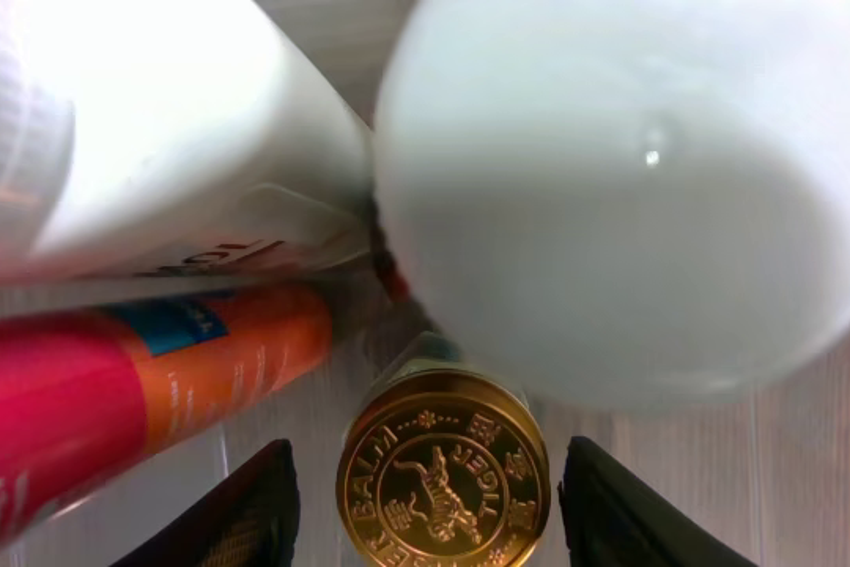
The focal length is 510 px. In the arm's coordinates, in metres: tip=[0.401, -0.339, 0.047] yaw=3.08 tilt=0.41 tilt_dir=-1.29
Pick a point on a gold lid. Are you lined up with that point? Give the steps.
Gold lid: pixel (444, 485)
Going straight down, the gripper lands at: (429, 466)
Offset right in the picture ≈ 0.003 m
Offset up in the picture ≈ -0.002 m
Picture right, in the arm's axes = (cos(yaw), sin(yaw)) = (cos(3.08), sin(3.08)) = (-0.998, 0.062)
Picture up, in the arm's axes = (-sin(yaw), cos(yaw)) = (-0.062, -0.998)
Move = offset right × picture right + offset up × picture up = 0.003 × (-0.998, 0.062) + (-0.002) × (-0.062, -0.998) = (-0.003, 0.002) m
Goal = tip + move = (0.401, -0.339) + (-0.003, 0.002) = (0.398, -0.337) m
Distance to move = √((-0.003)² + 0.002²) = 0.004 m
Lined up (within 0.02 m)? 0.004 < 0.02, so yes
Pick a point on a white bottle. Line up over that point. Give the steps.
White bottle: pixel (151, 142)
Going straight down, the gripper lands at: (429, 466)
Offset right in the picture ≈ -0.020 m
Offset up in the picture ≈ 0.050 m
Picture right, in the arm's axes = (cos(yaw), sin(yaw)) = (cos(3.08), sin(3.08)) = (-0.998, 0.062)
Picture up, in the arm's axes = (-sin(yaw), cos(yaw)) = (-0.062, -0.998)
Move = offset right × picture right + offset up × picture up = -0.020 × (-0.998, 0.062) + 0.050 × (-0.062, -0.998) = (0.017, -0.051) m
Goal = tip + move = (0.401, -0.339) + (0.017, -0.051) = (0.418, -0.390) m
Distance to move = √(0.017² + (-0.051)²) = 0.054 m
Lined up to begin with (within 0.02 m)? 0.054 ≥ 0.02, so no
